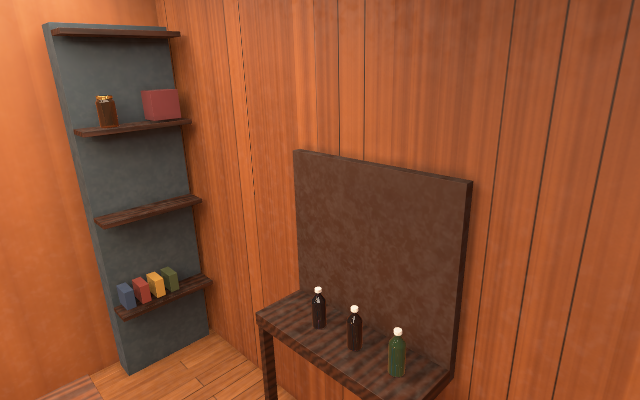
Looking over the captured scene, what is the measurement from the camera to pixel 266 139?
7.117ft

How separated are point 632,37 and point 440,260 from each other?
871mm

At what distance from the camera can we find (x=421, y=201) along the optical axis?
4.897 ft

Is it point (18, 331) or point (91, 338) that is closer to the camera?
point (18, 331)

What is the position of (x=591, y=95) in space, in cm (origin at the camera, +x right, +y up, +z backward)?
(73.4, 28.3, -107.8)

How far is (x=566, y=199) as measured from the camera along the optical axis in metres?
1.185

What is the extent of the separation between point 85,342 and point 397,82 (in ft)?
9.102

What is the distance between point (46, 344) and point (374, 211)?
2.446 m

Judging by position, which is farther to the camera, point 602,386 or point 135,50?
point 135,50

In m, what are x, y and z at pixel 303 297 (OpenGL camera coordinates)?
(-0.088, -0.520, -2.128)

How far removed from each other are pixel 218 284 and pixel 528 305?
2.287 m

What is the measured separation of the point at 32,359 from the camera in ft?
8.568

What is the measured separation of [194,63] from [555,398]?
2.496 m

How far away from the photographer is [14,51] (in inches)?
87.39

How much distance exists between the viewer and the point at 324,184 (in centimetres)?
185.2

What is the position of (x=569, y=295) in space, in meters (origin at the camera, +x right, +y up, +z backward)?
(0.780, -0.298, -1.246)

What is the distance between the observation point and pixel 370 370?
1.610 meters

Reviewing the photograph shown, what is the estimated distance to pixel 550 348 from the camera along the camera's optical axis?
133.1 cm

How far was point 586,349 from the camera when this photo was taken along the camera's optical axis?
1249 mm

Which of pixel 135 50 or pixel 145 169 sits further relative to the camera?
pixel 145 169

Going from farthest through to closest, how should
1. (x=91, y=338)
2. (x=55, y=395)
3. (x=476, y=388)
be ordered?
(x=91, y=338) → (x=55, y=395) → (x=476, y=388)

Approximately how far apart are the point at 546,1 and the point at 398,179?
0.720 m

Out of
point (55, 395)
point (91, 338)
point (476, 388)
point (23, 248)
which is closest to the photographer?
point (476, 388)
